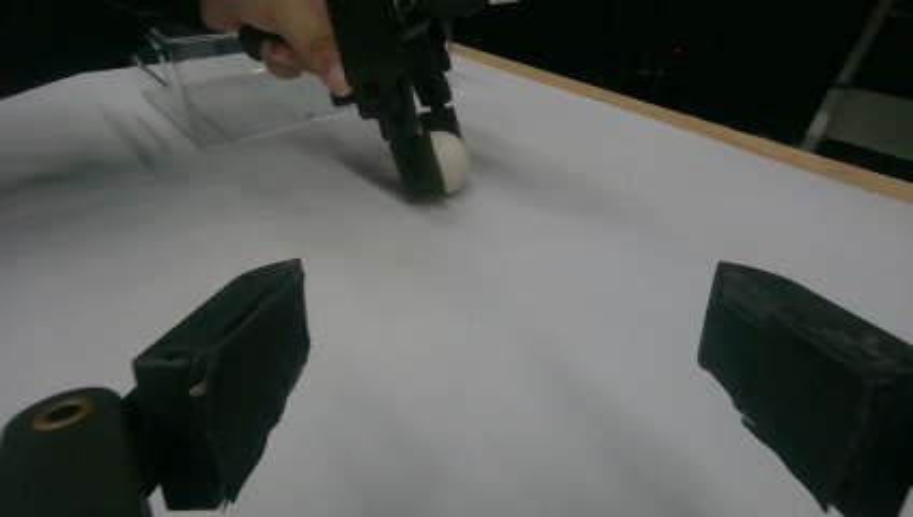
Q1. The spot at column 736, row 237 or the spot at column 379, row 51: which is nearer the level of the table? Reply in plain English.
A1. It's the spot at column 736, row 237.

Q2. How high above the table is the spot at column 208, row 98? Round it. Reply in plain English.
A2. It's 4 centimeters up.

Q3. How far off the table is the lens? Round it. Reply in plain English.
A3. The camera is at 16 centimeters.

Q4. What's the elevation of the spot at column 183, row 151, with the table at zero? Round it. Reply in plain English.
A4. It's 0 centimeters up.

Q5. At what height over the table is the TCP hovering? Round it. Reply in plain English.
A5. I'd estimate 8 centimeters.

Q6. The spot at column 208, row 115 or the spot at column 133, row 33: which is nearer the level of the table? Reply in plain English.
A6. It's the spot at column 208, row 115.

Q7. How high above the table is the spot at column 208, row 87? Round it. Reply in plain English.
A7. It's 4 centimeters up.

